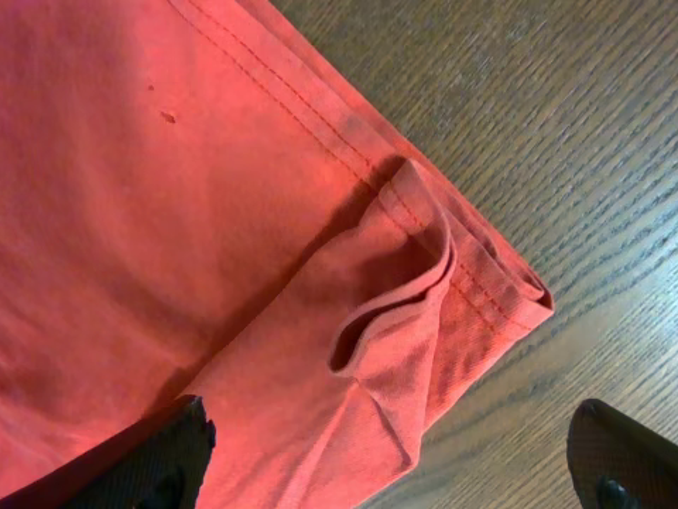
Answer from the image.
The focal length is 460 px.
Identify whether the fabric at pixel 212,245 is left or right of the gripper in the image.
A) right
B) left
B
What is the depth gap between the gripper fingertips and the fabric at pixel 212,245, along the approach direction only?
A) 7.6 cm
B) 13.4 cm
A
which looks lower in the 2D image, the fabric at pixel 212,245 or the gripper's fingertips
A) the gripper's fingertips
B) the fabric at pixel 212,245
A
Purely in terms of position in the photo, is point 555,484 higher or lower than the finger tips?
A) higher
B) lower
B
